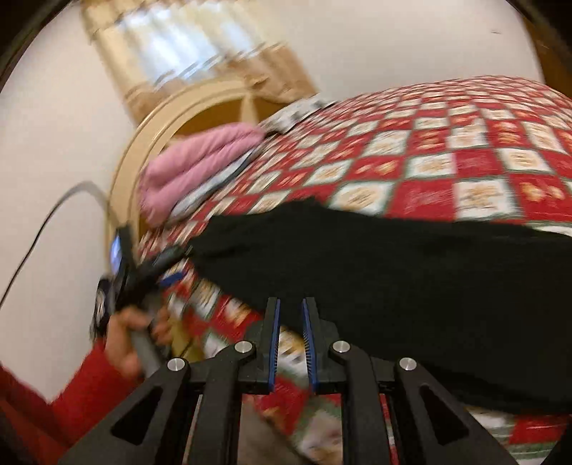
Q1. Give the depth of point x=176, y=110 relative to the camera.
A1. 90.6 cm.

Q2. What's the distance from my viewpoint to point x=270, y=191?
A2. 46.4 cm.

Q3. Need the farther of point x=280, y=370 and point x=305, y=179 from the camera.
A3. Point x=305, y=179.

